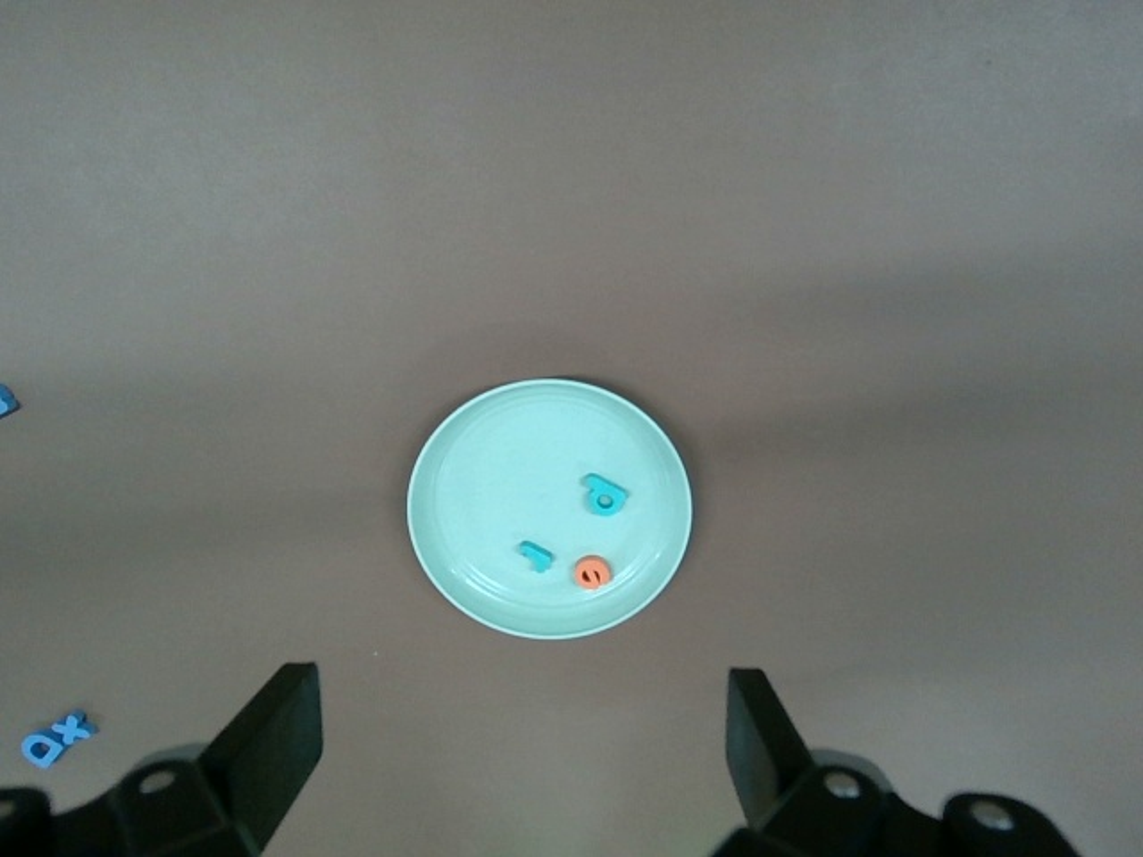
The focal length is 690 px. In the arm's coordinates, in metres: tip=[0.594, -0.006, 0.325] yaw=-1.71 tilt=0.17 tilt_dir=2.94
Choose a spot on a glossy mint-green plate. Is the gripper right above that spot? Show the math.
Glossy mint-green plate: pixel (502, 468)
Spot straight below the gripper: (559, 387)
Gap right in the image: about -0.042 m
Gap up in the image: about -0.061 m
Image right, in the arm's axes = (cos(yaw), sin(yaw)) = (cos(-1.71), sin(-1.71)) = (-0.139, -0.990)
Image up, in the arm's axes = (-sin(yaw), cos(yaw)) = (0.990, -0.139)
Move = gap right * image right + gap up * image up = -0.042 * (-0.139, -0.990) + (-0.061) * (0.990, -0.139) = (-0.055, 0.050) m
Target = tip + move = (0.594, -0.006) + (-0.055, 0.050) = (0.539, 0.044) m
Distance to move = sqrt((-0.055)^2 + 0.050^2) = 0.074 m
Lined up (within 0.02 m)? 0.074 >= 0.02, so no
